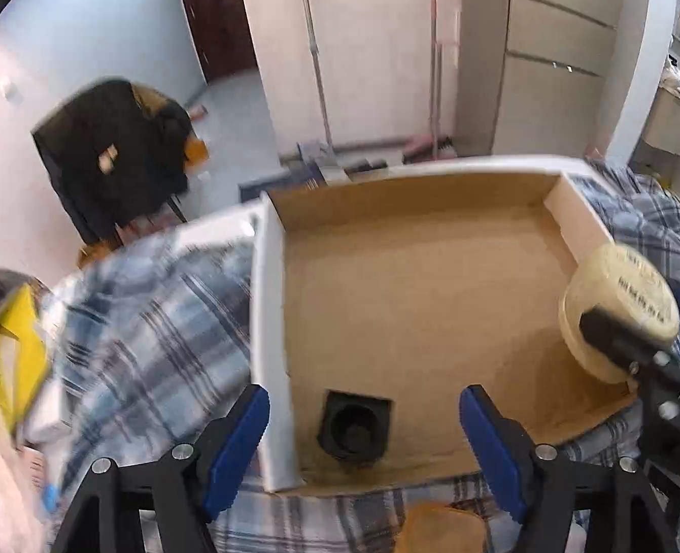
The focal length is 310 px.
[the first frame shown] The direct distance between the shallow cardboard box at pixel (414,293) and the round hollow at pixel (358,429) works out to 10 centimetres.
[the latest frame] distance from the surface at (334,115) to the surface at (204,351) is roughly 149 centimetres
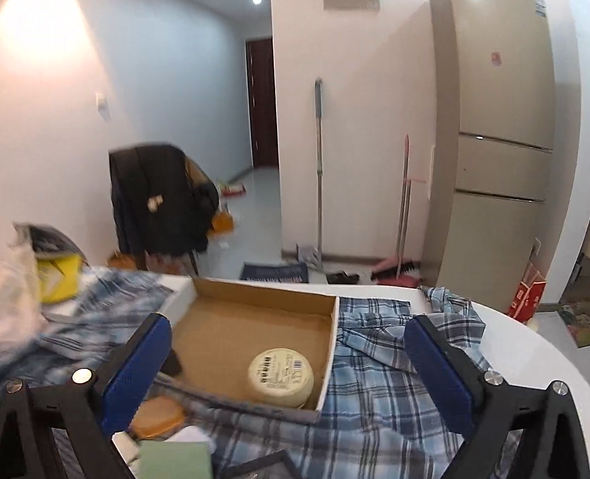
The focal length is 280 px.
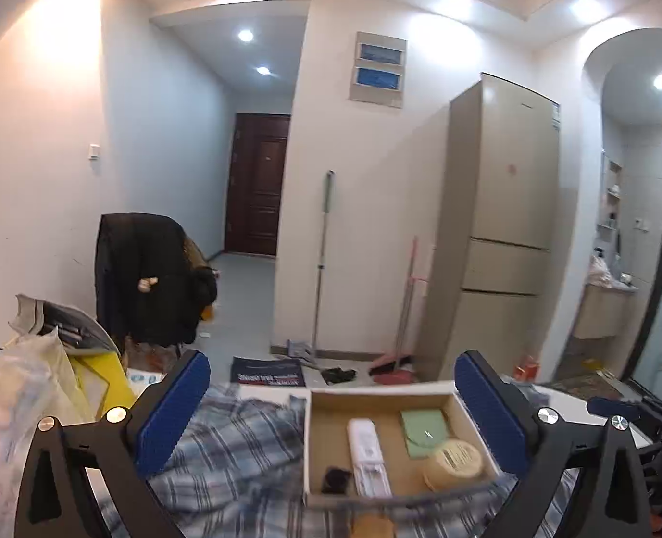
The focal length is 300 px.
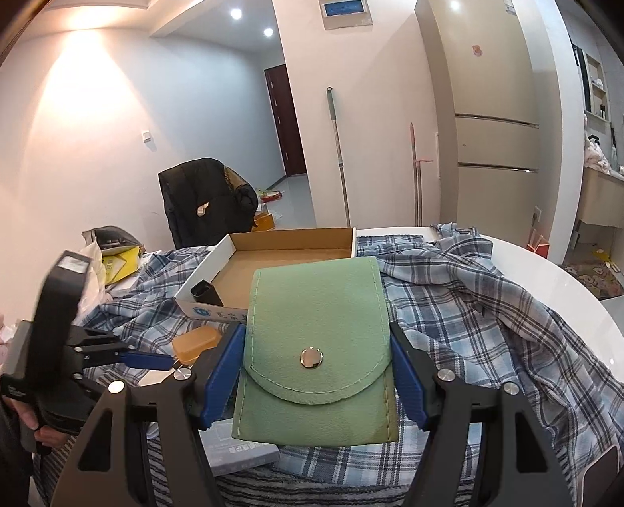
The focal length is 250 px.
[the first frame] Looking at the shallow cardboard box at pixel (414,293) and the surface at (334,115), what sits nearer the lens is the shallow cardboard box at pixel (414,293).
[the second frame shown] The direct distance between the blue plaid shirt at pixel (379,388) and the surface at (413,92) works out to 153 centimetres.
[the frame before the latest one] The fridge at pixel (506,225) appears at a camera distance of 122 centimetres.
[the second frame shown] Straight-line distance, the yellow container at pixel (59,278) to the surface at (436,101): 177 centimetres.
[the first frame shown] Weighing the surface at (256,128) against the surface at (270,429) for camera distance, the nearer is the surface at (270,429).
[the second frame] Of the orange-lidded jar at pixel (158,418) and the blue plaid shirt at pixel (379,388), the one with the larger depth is the blue plaid shirt.
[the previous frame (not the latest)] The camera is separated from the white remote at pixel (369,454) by 33 centimetres.
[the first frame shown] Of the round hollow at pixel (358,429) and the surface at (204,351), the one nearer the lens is the round hollow at pixel (358,429).
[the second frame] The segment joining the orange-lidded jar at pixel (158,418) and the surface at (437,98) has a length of 170 centimetres.
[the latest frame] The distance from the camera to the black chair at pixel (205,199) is 144 centimetres.
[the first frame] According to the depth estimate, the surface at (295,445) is 15 centimetres from the camera.
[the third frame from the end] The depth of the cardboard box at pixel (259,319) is 41 centimetres.
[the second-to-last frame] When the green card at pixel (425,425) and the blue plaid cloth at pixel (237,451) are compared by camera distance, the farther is the green card.
